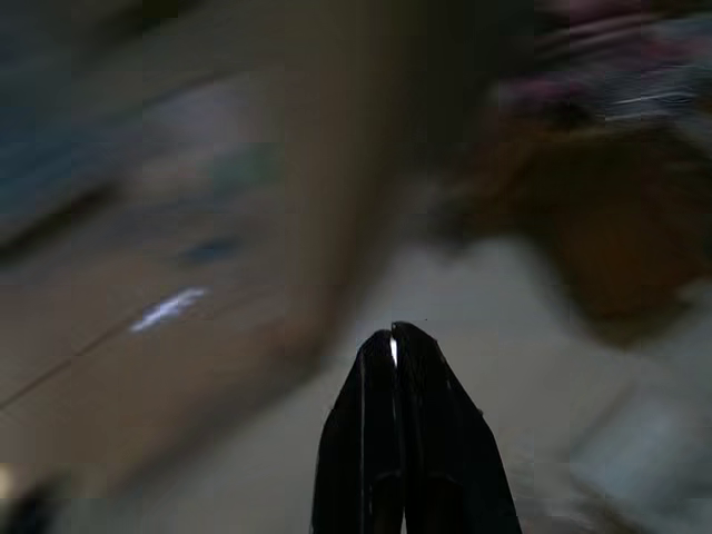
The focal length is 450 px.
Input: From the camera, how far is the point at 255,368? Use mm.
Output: 855mm.
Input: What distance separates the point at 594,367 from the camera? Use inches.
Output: 33.9in.
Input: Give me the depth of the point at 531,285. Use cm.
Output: 93.3cm.
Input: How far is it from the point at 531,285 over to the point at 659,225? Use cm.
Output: 25.6cm.
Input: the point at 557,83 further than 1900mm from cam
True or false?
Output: False.
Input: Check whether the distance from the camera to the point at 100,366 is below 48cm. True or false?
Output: False.
